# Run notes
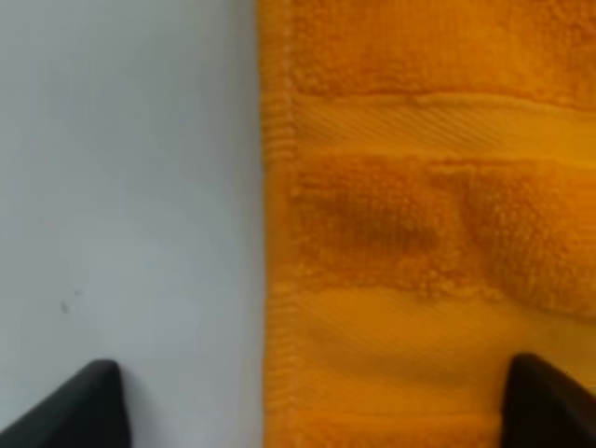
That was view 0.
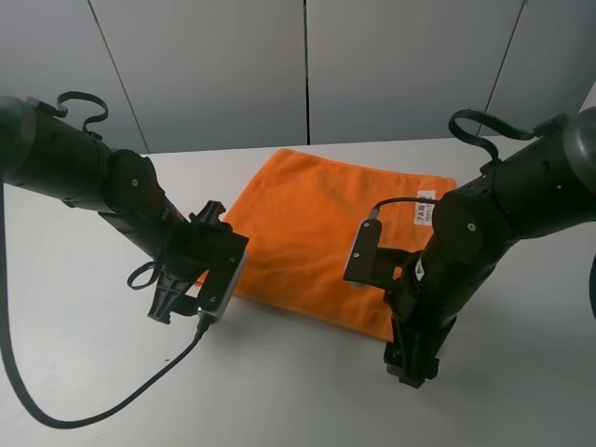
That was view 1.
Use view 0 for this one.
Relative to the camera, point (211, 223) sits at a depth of 11.2 centimetres.
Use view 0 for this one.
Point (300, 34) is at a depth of 10.0 centimetres.
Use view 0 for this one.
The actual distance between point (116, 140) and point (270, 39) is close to 3.5 centimetres.
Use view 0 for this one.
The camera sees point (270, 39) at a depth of 10.1 centimetres.
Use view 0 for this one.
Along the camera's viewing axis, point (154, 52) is 10.3 centimetres out.
